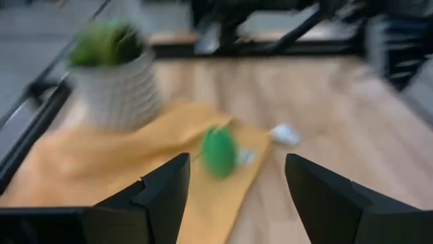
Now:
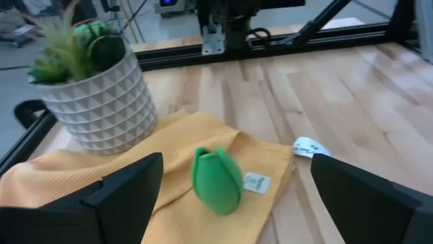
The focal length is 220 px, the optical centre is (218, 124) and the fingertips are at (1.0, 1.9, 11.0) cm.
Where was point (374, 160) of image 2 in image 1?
[328, 145]
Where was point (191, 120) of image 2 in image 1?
[192, 108]
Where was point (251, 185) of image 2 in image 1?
[240, 159]
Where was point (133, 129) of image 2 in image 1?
[143, 112]
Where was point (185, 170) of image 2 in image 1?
[188, 146]
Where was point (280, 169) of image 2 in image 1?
[262, 148]
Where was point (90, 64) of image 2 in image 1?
[116, 57]
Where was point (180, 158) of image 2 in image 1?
[185, 137]
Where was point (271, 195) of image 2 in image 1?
[255, 166]
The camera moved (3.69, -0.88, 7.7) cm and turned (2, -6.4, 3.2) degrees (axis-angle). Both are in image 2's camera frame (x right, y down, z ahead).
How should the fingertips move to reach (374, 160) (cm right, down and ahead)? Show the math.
Same point in image 1: (328, 145)
Lens distortion: small
Corrected for the turn = (328, 145) rotated by (-2, 6.4, -3.2) degrees = (362, 147)
Shift in y = 147 - 160 = -13 px
Pixels from centre = 147 - 124 = 23 px
Depth = (focal length * move down - pixels from centre * move ahead) / shift = (220 * (-0.88) - 23 * 7.7) / (-13) = (-193.6 - 177.1) / (-13) = -370.7 / (-13) = 28.5 cm
Right of the camera ~ 20.5 cm
Down from the camera ~ 4.8 cm
From the fingertips = (right, down, depth) - fingertips = (20.5, 4.8, 28.5) - (1.0, 1.9, 11.0) = (19.5, 2.9, 17.5) cm
Between the fingers? no
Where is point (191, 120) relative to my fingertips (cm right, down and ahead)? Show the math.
Same point in image 1: (192, 108)
Lens distortion: small
Corrected for the turn = (192, 108) rotated by (-2, 6.4, -3.2) degrees = (216, 117)
Shift in x = 216 - 191 = 25 px
Pixels from centre = 216 - 218 = -2 px
Depth = (focal length * move right - pixels from centre * move ahead) / shift = (220 * 3.69 - (-2) * 7.7) / 25 = (811.8 - (-15.4)) / 25 = 827.2 / 25 = 33.1 cm
Right of the camera = (x - centre x) * depth / focal length = (191 - 218) * 33.1 / 220 = -4.1 cm
Down from the camera = (y - centre y) * depth / focal length = (120 - 124) * 33.1 / 220 = -0.6 cm
From the fingertips = (right, down, depth) - fingertips = (-4.1, -0.6, 33.1) - (1.0, 1.9, 11.0) = (-5.1, -2.5, 22.1) cm
Between the fingers? no
